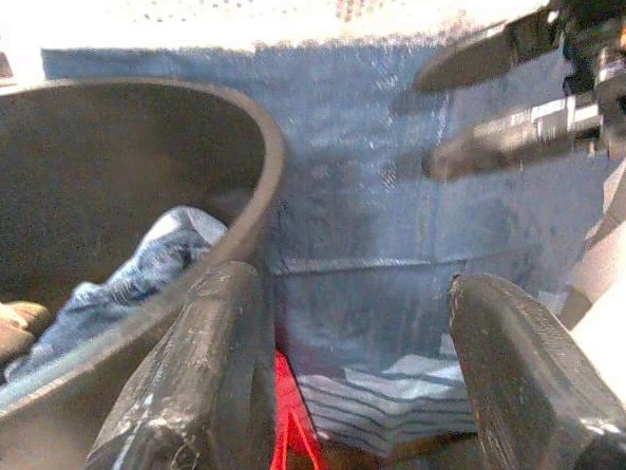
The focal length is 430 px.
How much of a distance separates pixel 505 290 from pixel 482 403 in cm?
2.3

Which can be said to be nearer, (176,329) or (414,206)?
(176,329)

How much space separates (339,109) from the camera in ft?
1.131

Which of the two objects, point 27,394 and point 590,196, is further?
point 590,196

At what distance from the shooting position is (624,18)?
182 millimetres

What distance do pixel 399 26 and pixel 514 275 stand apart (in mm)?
329

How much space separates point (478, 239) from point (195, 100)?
316 mm

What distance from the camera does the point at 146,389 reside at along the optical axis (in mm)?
60

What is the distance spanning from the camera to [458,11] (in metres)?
0.311

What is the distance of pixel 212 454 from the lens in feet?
0.199

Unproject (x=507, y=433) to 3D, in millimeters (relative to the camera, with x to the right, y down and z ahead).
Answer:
(33, 34, 71)

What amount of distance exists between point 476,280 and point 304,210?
1.026ft

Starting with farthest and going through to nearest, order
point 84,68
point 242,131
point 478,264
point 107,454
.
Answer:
point 478,264 > point 84,68 > point 242,131 > point 107,454

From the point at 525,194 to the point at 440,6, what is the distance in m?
0.221

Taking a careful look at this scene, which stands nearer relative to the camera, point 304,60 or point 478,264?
point 304,60

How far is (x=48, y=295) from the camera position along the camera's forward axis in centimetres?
38.6

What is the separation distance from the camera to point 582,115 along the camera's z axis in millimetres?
167

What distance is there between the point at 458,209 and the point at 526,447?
1.231 ft

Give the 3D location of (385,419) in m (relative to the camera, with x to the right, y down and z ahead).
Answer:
(0.111, 0.283, 0.645)

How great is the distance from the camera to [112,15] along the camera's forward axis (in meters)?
0.282

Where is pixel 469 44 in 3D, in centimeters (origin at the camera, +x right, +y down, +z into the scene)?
(9.5, -11.5, 25.8)

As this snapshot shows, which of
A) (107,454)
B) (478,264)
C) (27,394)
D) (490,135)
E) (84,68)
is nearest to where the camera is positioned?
(107,454)

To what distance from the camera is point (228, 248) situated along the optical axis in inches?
5.78
